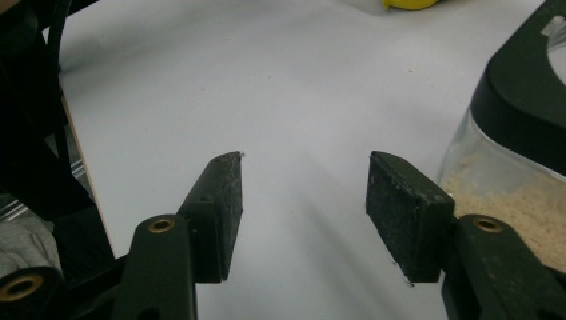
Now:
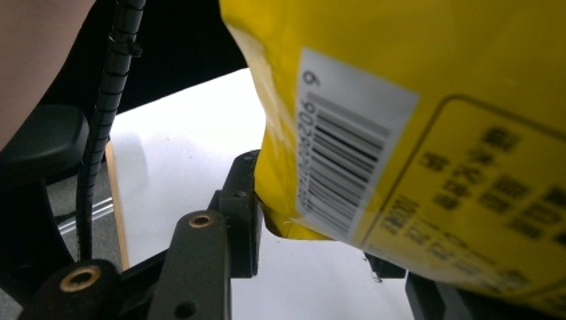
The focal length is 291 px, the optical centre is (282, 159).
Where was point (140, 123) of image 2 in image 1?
[81, 27]
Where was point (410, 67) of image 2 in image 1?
out of view
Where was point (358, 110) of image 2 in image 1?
out of view
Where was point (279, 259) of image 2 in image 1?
[210, 100]
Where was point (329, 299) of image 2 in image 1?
[250, 117]
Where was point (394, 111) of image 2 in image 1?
out of view
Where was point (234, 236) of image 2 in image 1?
on the gripper
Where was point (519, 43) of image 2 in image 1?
out of view
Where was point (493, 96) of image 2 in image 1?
out of view
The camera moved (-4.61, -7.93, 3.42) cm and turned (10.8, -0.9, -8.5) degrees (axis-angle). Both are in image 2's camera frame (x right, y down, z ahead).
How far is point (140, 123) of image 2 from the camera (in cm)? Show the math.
In image 1: (81, 27)
Lens distortion: small
Corrected for the turn = (81, 27) rotated by (-10.8, 0.9, 8.5) degrees = (118, 64)
Disparity in y = 64 - 123 = -59 px
Pixels from centre = 64 - 159 = -95 px
Depth = (focal length * move down - pixels from centre * move ahead) / disparity = (291 * (-7.93) - (-95) * 3.42) / (-59) = (-2307.63 - (-324.9)) / (-59) = -1982.73 / (-59) = 33.6 cm
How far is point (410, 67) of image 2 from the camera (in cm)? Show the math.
In image 1: out of view, so can't triangulate
Estimated depth ~ 3.5 cm
